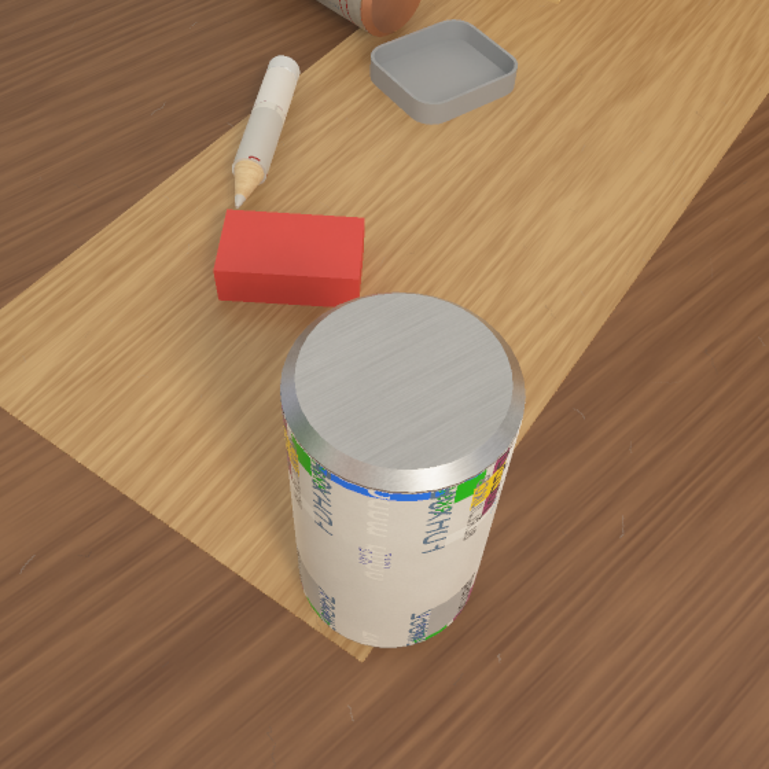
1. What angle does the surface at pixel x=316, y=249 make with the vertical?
approximately 90°
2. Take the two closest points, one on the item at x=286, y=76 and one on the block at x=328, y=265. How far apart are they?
approximately 13 mm
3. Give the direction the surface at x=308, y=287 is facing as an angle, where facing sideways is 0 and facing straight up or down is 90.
approximately 0°
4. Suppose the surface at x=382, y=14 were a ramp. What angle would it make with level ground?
approximately 90°
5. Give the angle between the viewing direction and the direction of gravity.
approximately 36°
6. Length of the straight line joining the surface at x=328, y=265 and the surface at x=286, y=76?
approximately 147 mm
